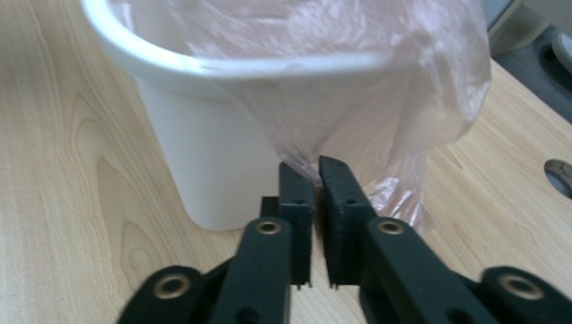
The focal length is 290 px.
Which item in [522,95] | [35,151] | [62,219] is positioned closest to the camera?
[62,219]

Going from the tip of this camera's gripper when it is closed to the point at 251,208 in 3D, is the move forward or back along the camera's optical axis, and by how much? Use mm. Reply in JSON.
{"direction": "forward", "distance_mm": 72}

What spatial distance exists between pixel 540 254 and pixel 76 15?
0.48 metres

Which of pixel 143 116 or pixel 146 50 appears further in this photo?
pixel 143 116

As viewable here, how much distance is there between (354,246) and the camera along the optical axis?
77 mm

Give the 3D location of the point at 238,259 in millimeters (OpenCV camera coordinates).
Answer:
(-10, 20, 59)

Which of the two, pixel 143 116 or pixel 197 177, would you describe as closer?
pixel 197 177

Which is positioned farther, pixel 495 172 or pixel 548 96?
pixel 548 96

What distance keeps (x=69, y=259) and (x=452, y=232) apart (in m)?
0.28

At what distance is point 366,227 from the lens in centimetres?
7.0

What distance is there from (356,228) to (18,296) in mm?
204

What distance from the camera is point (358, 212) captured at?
7.7cm

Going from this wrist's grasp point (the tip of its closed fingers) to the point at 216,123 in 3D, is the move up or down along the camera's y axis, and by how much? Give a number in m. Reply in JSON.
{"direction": "up", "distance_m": 0.019}

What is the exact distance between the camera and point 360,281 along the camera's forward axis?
0.08 meters

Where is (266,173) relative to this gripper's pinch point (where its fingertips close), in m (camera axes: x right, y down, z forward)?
(-0.018, -0.001, 0.038)

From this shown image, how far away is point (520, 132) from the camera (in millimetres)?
322

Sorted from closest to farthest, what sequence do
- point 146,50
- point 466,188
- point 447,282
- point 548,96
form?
point 447,282 → point 146,50 → point 466,188 → point 548,96

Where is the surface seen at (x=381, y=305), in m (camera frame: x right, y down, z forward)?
(0.021, 0.031, 0.063)

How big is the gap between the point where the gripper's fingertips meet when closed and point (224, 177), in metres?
0.06

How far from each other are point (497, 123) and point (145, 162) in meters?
0.36

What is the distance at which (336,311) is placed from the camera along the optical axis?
0.19 meters

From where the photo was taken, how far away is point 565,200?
282 mm

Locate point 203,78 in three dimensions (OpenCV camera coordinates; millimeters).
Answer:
(-23, -23, 81)

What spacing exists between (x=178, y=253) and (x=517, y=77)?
70.86 inches

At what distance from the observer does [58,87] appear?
247mm

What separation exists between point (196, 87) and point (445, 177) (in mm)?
257

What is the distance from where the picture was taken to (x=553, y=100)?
138.5 centimetres
